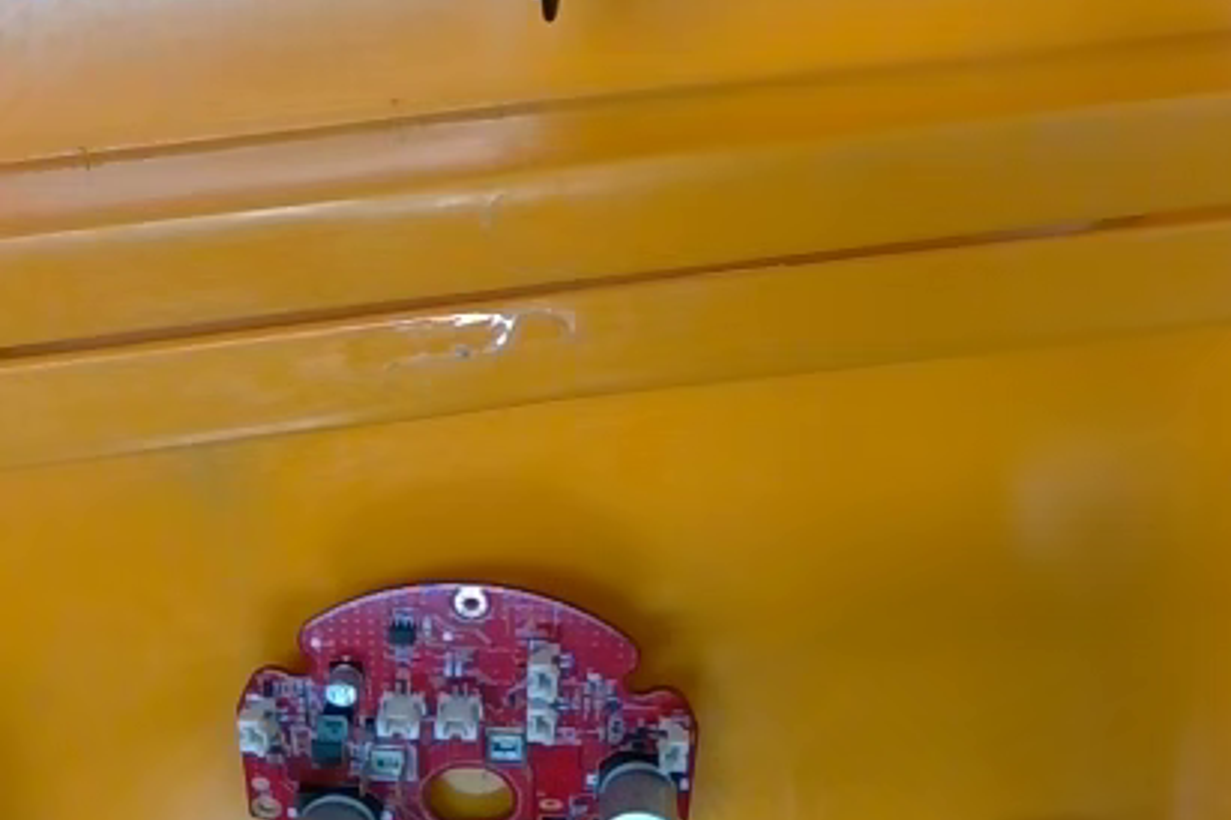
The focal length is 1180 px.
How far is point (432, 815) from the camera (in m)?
0.247
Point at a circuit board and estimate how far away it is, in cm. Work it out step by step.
Location: (405, 710)
Endpoints: (244, 752), (693, 752)
Apparent size = 693 - 244 = 449 px
Real size ~ 9.1 cm
Distance = focal length * real size / apparent size = 1180 * 9.1 / 449 = 23.9 cm
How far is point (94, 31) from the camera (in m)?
0.200
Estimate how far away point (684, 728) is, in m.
0.237
